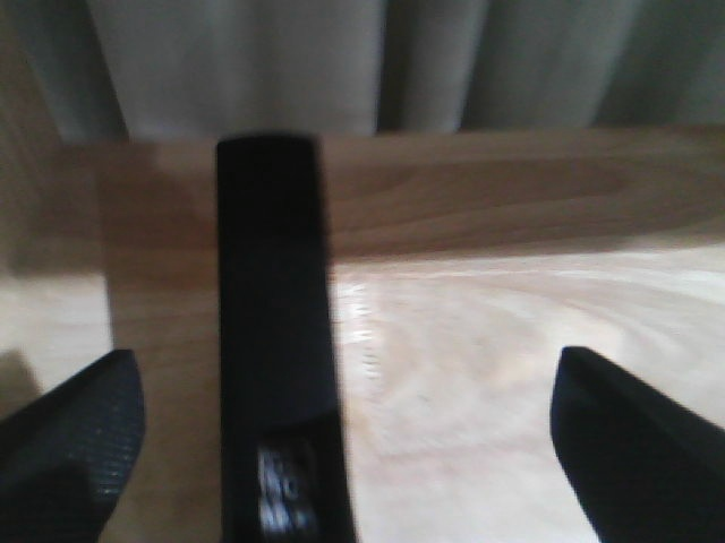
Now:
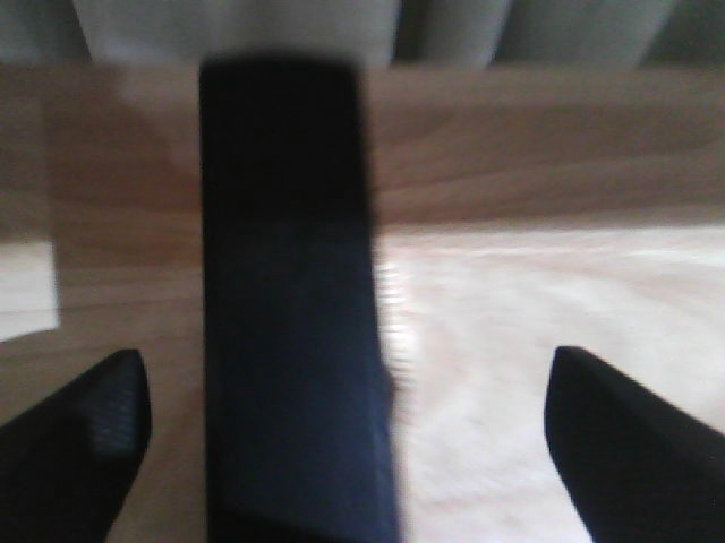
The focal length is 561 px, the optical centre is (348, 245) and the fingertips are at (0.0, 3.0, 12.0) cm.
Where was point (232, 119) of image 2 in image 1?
[239, 176]
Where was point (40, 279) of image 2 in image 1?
[97, 302]
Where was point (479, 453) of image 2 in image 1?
[426, 421]
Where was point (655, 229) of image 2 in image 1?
[577, 254]
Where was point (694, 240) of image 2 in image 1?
[609, 262]
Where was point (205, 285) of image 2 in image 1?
[220, 302]
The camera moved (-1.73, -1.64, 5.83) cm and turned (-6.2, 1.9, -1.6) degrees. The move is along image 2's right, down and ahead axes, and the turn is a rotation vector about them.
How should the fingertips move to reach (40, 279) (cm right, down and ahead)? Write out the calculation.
Match in image 1: (97, 302)
Lens distortion: small
Corrected for the turn = (97, 302) rotated by (6.2, -1.9, 1.6) degrees = (75, 234)
Shift in y = 234 - 279 = -45 px
Pixels from centre = 234 - 245 = -11 px
Depth = (focal length * move down - pixels from centre * move ahead) / shift = (561 * (-1.64) - (-11) * 5.83) / (-45) = (-920.04 - (-64.13)) / (-45) = -855.91 / (-45) = 19.0 cm
Right of the camera = (x - centre x) * depth / focal length = (40 - 348) * 19.0 / 561 = -10.4 cm
Down from the camera = (y - centre y) * depth / focal length = (279 - 245) * 19.0 / 561 = 1.2 cm
From the fingertips = (right, down, depth) - fingertips = (-10.4, 1.2, 19.0) - (0.0, 3.0, 12.0) = (-10.4, -1.8, 7.0) cm
Between the fingers? no
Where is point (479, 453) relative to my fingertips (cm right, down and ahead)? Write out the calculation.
Match in image 1: (426, 421)
Lens distortion: small
Corrected for the turn = (426, 421) rotated by (6.2, -1.9, 1.6) degrees = (401, 357)
Shift in y = 357 - 453 = -96 px
Pixels from centre = 357 - 245 = 112 px
Depth = (focal length * move down - pixels from centre * move ahead) / shift = (561 * (-1.64) - 112 * 5.83) / (-96) = (-920.04 - 652.96) / (-96) = -1573 / (-96) = 16.4 cm
Right of the camera = (x - centre x) * depth / focal length = (479 - 348) * 16.4 / 561 = 3.8 cm
Down from the camera = (y - centre y) * depth / focal length = (453 - 245) * 16.4 / 561 = 6.1 cm
From the fingertips = (right, down, depth) - fingertips = (3.8, 6.1, 16.4) - (0.0, 3.0, 12.0) = (3.8, 3.1, 4.4) cm
Between the fingers? no
